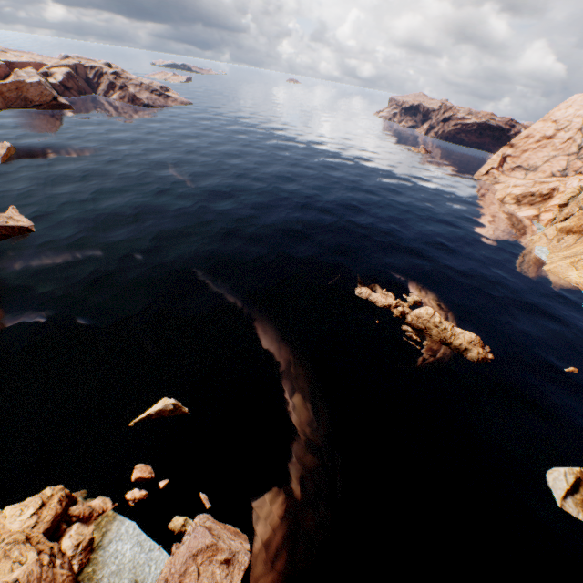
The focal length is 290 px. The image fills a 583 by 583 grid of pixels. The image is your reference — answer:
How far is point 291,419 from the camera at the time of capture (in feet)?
83.0

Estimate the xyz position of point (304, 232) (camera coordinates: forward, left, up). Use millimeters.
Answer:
(52156, -2363, 10513)

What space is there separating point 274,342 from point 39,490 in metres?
20.7

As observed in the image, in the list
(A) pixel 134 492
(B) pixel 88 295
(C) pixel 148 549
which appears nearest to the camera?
(C) pixel 148 549

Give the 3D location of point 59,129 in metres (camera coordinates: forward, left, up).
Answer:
(78.12, 62.13, 43.33)

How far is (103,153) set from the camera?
68938 mm

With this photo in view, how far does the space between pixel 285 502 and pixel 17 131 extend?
10120 cm

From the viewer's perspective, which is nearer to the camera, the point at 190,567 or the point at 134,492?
the point at 190,567

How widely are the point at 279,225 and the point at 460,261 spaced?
32978mm

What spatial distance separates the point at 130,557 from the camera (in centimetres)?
1716

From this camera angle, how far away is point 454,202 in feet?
251

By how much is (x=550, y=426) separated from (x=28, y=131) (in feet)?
378

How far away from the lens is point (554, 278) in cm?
5188

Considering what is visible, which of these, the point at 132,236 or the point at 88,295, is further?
the point at 132,236

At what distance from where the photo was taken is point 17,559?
14305 millimetres

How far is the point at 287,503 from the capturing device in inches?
810

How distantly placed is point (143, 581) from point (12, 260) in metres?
38.5

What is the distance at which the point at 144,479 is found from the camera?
66.6 ft

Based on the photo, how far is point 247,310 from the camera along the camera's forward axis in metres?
35.0

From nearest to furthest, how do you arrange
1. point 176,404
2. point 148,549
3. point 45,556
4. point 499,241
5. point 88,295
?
point 45,556
point 148,549
point 176,404
point 88,295
point 499,241

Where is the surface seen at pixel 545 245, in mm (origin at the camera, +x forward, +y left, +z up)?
(60719, -52844, 9582)

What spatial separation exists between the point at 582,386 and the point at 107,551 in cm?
4668
